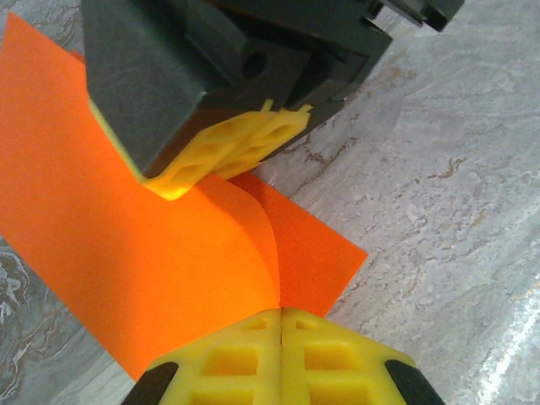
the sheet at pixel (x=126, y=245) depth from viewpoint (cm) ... 14.6
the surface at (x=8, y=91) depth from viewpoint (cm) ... 17.6
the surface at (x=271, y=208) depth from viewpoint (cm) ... 13.9
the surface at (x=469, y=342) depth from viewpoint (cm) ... 11.6
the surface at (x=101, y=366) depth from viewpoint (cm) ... 14.2
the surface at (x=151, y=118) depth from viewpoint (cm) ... 7.0
